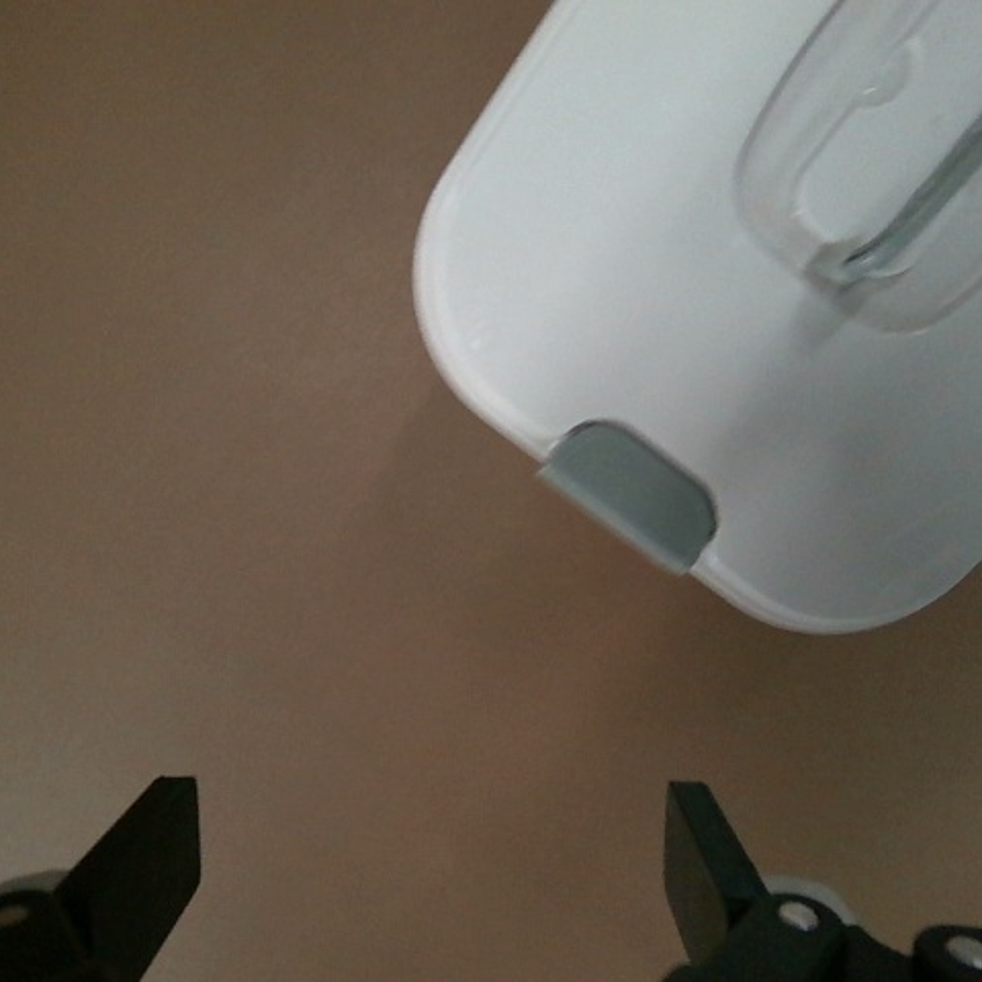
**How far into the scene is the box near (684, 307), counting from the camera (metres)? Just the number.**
0.262

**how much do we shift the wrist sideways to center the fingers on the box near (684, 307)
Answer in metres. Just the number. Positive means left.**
-0.076

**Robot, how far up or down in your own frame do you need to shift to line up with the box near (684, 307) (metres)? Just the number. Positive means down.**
-0.117

